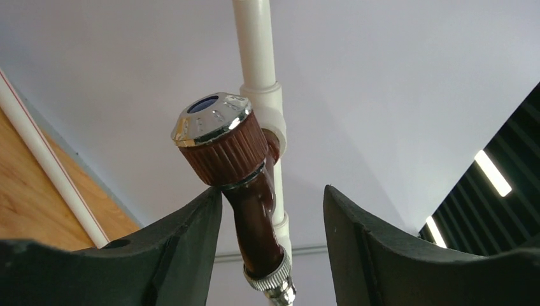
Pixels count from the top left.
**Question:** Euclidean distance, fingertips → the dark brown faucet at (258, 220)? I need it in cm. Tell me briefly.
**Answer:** Around 2.7cm, I'd say.

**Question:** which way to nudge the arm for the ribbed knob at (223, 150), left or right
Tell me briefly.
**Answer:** Left, no doubt.

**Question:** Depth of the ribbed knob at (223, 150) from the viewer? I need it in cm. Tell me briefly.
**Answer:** The camera is 11.1cm from the ribbed knob at (223, 150).

